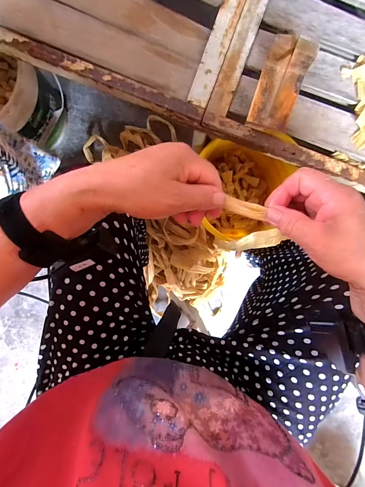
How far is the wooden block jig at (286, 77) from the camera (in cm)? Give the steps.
Endpoints: (299, 36), (259, 129)
Physical size ≈ 14.9 cm
Apparent size = √((299 − 259)² + (129 − 36)²) = 101 px
Focal length ≈ 250 px
Distance from the camera = focal length × physical size ÷ apparent size = 250 × 14.9 ÷ 101 = 36.9 cm
